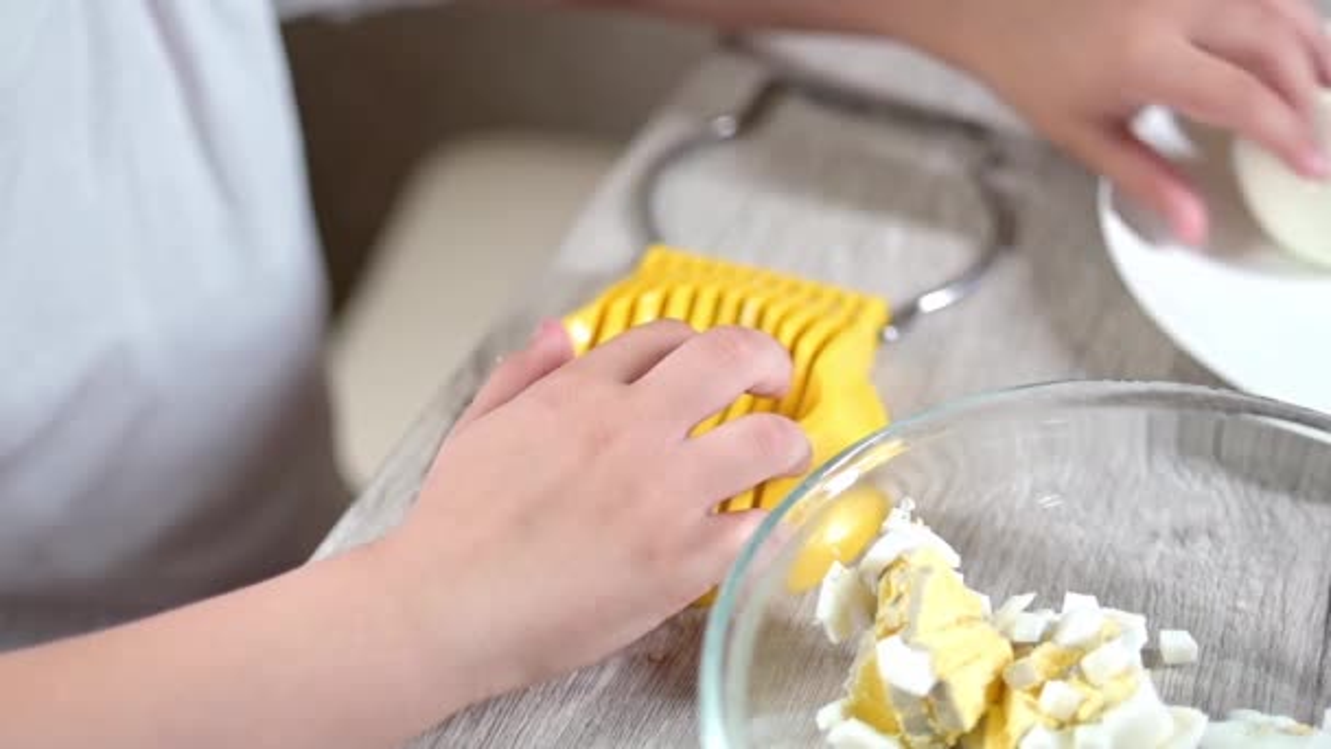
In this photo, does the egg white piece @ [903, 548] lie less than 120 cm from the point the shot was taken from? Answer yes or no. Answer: Yes.
